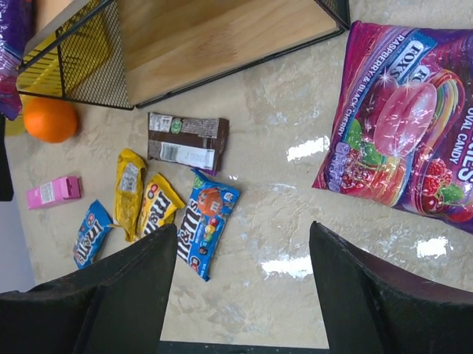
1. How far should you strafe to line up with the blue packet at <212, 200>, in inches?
Close to 1.3 in left.
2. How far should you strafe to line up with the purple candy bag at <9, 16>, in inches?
Close to 6.0 in left.
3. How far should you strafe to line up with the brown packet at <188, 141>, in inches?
Close to 2.5 in left.
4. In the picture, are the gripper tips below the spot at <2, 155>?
Yes.
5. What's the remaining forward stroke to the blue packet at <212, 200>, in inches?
Around 4.9 in forward.
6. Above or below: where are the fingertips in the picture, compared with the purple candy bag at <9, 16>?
In the picture, the fingertips are below the purple candy bag at <9, 16>.
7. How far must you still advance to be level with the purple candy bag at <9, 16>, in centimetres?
I'd say 13.3 cm.
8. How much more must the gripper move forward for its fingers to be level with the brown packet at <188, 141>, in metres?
Approximately 0.187 m.
